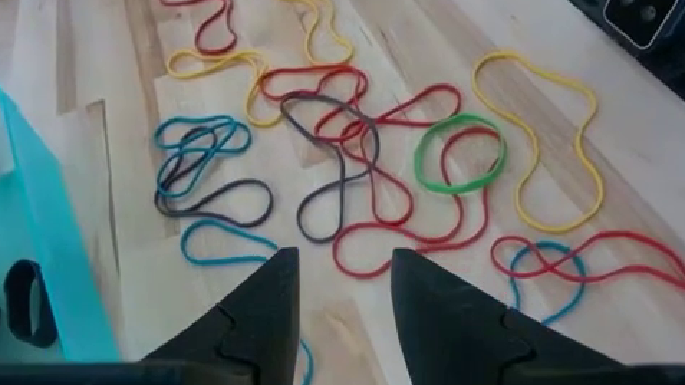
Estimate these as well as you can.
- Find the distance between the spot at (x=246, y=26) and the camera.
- 392 millimeters, roughly.
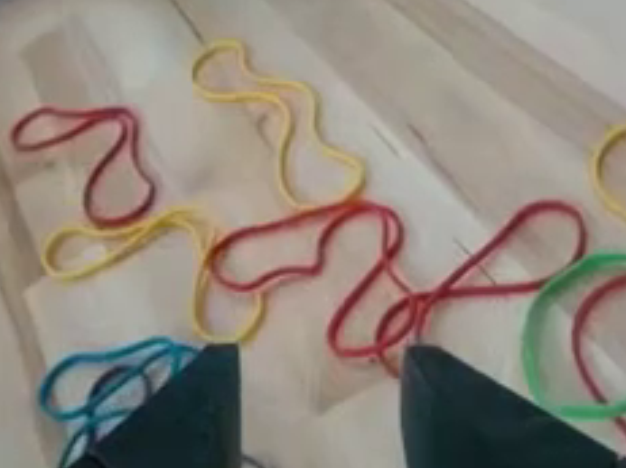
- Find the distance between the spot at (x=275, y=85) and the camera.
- 426 millimeters, roughly.
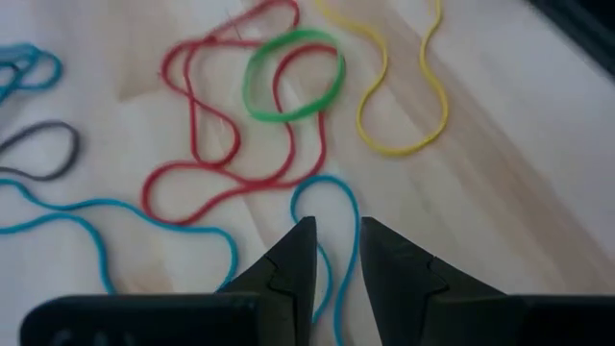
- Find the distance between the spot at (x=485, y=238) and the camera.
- 131 millimeters, roughly.
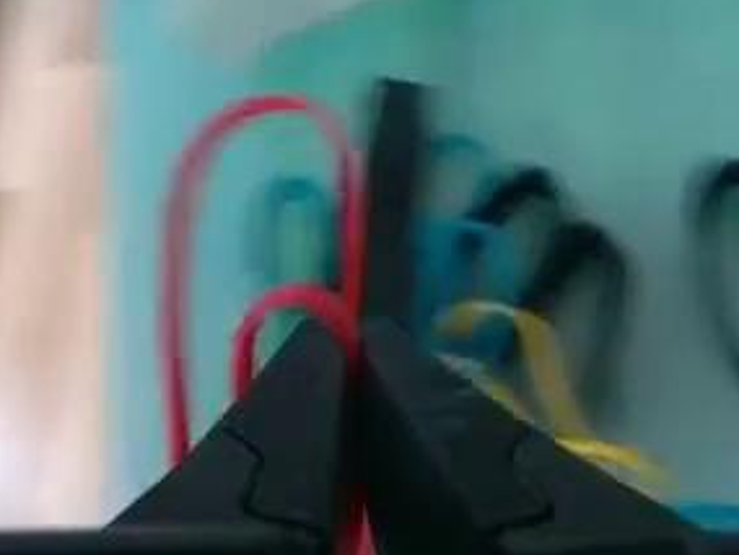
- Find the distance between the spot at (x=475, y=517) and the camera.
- 64 millimeters, roughly.
